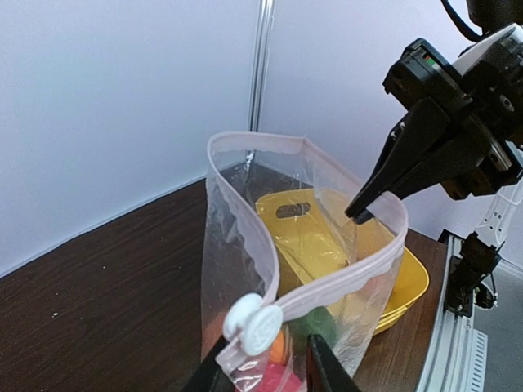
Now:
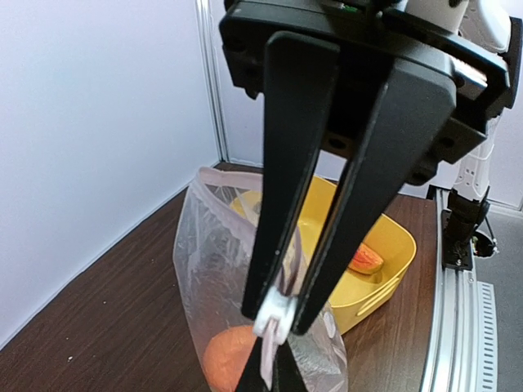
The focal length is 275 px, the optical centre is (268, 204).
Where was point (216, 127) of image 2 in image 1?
[250, 126]
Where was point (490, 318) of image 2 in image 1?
[480, 366]
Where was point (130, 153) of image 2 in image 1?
[164, 127]
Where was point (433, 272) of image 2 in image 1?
[434, 312]
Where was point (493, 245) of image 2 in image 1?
[494, 299]
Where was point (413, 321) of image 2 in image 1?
[408, 353]
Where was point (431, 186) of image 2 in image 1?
[444, 231]
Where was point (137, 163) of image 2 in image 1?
[168, 140]
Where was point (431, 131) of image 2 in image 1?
moved
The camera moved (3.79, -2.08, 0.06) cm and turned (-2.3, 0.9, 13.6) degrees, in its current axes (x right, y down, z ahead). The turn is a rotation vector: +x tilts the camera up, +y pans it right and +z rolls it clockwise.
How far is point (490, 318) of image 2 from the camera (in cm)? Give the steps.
Match in image 1: (480, 366)
Lens distortion: too large to triangulate
Depth ≈ 34.7 cm
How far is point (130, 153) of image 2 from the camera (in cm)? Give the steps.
Match in image 1: (164, 127)
Lens distortion: too large to triangulate
Depth ≈ 64.2 cm
